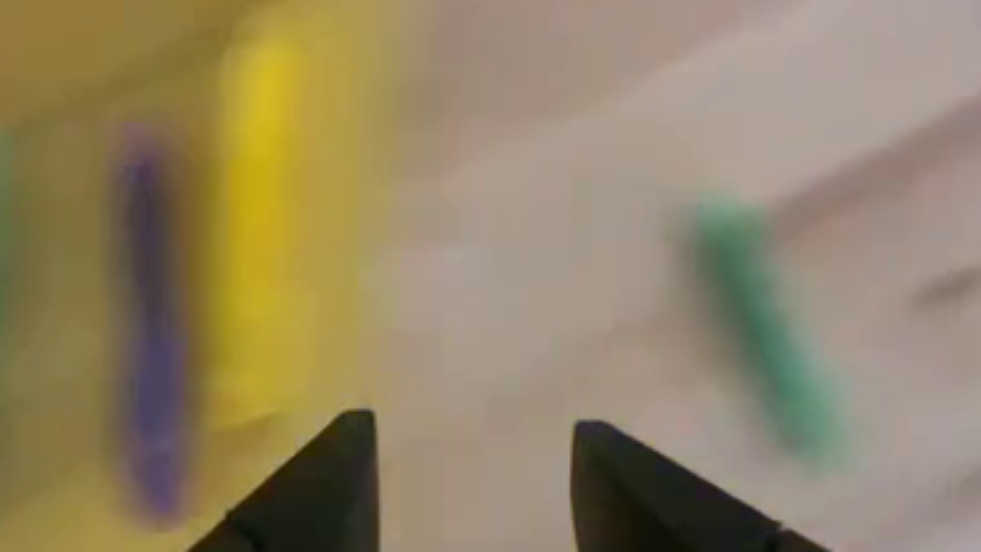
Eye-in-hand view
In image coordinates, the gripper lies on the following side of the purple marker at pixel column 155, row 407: right.
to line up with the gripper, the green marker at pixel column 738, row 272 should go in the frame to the left.
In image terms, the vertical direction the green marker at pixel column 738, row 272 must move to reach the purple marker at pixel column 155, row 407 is down.
